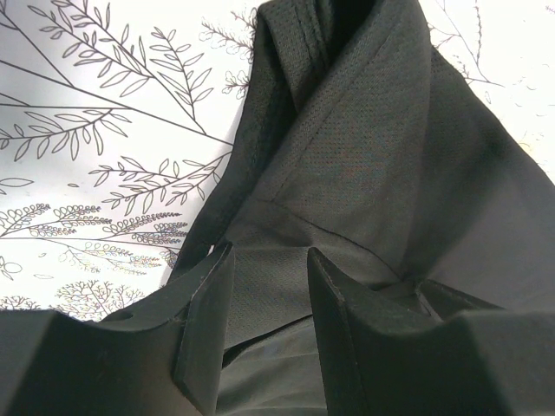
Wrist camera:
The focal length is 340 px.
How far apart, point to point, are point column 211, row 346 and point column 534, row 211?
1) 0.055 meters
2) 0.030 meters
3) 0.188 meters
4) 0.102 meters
3)
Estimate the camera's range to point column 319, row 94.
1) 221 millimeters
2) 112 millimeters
2)
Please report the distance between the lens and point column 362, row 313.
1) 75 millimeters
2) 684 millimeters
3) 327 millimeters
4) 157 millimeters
1)
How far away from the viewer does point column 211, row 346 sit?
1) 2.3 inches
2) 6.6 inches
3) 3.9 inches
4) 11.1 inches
3)
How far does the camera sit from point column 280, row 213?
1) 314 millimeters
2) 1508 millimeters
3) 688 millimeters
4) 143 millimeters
4)
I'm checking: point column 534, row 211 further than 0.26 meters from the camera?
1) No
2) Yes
1)
